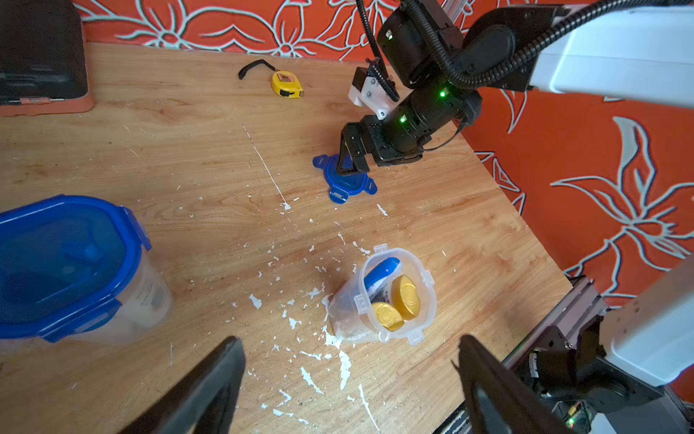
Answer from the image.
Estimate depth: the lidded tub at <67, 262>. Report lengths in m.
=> approximately 0.153 m
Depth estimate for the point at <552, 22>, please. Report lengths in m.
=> approximately 0.199 m
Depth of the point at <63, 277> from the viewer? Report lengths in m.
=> approximately 0.149 m
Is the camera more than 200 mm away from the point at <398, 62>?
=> yep
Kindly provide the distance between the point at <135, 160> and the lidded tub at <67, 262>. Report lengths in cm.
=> approximately 24.6 cm
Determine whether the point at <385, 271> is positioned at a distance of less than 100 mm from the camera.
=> nope
